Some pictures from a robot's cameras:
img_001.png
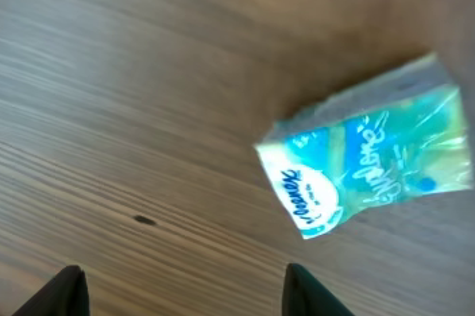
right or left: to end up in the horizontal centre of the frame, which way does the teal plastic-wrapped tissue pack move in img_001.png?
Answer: left
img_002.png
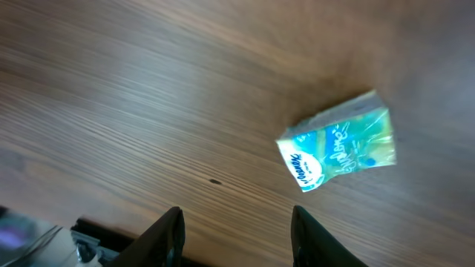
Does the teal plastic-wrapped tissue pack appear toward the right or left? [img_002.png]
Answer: right
